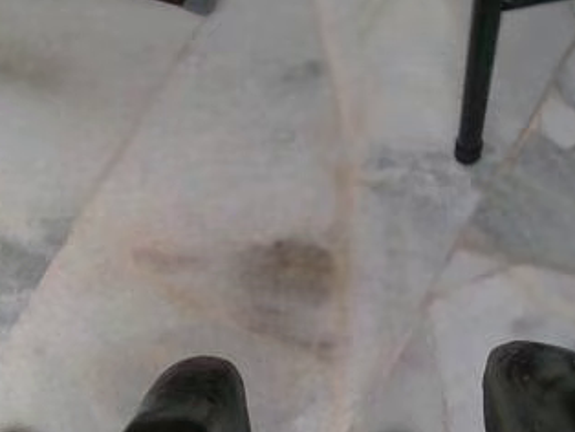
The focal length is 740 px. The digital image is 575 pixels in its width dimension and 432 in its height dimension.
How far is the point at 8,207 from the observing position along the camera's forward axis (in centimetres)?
72.5

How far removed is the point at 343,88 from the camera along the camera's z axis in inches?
27.80

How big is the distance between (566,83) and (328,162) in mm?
225

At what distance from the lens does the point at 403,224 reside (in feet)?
2.196

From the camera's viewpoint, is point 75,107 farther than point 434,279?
Yes

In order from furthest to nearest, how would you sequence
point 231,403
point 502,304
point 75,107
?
point 75,107, point 502,304, point 231,403

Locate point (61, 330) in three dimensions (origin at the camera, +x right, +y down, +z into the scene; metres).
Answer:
(-0.210, 0.107, 0.687)

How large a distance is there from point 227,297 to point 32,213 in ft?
0.690

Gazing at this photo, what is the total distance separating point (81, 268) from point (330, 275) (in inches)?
9.22

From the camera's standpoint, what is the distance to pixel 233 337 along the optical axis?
0.665 metres

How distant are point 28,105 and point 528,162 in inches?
18.83

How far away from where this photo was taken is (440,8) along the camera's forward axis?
712 millimetres

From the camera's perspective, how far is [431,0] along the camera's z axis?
0.715 m

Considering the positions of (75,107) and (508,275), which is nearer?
(508,275)

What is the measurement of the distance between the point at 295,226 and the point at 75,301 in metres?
0.217

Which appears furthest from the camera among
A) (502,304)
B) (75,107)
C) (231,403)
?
(75,107)

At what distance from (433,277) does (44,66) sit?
430 millimetres

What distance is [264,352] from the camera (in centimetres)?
65.9

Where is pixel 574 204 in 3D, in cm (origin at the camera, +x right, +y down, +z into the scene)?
(25.2, -0.9, 65.6)

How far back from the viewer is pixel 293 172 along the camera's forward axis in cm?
69.4

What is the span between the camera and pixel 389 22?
0.715 metres

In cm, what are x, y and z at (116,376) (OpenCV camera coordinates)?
(-15.6, 14.7, 66.9)
